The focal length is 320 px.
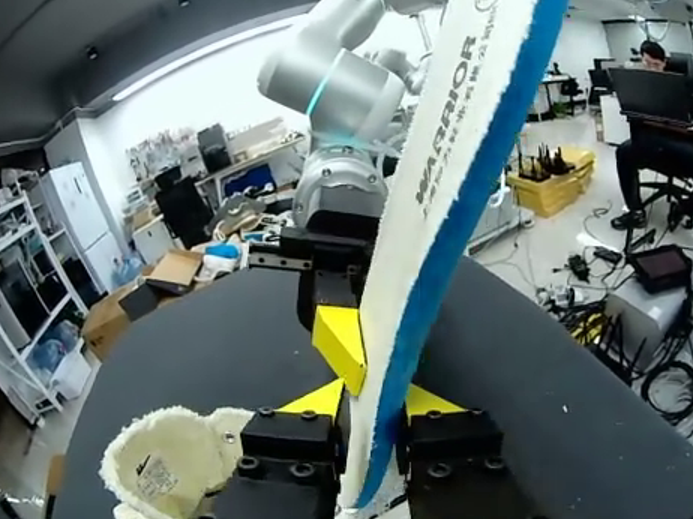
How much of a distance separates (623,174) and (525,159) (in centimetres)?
80.9

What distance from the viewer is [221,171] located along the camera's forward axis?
3917 mm

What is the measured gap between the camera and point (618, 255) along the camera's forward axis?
4.038ft

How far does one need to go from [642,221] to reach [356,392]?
2.234 meters

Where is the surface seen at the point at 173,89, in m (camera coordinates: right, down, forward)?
(-2.602, -2.499, 3.678)

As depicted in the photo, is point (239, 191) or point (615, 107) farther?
point (239, 191)

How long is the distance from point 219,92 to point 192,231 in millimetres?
2166

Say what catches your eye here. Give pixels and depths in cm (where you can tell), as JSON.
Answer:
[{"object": "insole", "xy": [470, 110]}, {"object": "shoe", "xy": [168, 462], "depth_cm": 13.2}]

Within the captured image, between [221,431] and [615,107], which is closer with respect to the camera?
[221,431]

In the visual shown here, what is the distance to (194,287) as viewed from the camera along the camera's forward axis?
1.264m

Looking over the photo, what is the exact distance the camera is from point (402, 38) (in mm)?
3629

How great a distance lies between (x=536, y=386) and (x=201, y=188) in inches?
171.80

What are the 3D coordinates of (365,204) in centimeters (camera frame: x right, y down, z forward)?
(1.4, -4.1, 23.7)

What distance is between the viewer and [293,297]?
0.451 metres

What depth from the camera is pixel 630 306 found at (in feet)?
2.124

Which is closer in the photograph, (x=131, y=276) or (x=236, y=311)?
(x=236, y=311)

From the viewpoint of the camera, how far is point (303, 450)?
0.246ft

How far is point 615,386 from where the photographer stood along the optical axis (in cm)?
16.6
